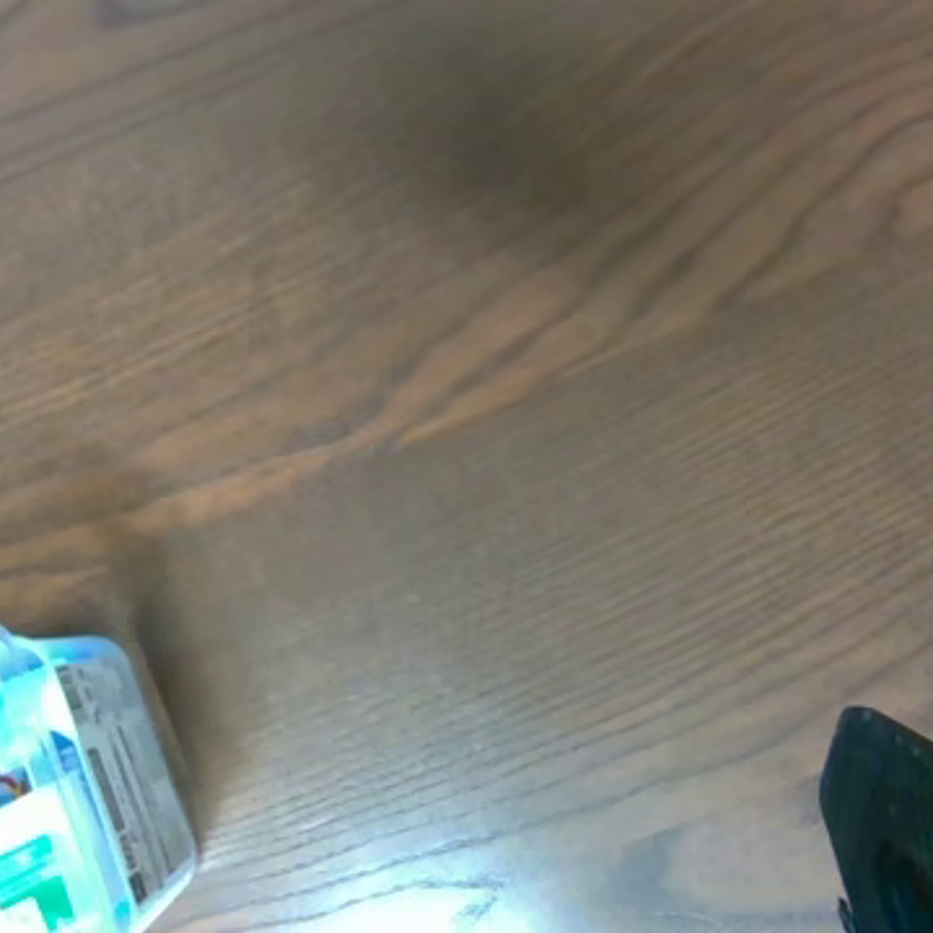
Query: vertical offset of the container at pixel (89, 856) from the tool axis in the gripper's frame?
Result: down 17.3 centimeters
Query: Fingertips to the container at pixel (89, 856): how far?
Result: 24.6 centimeters
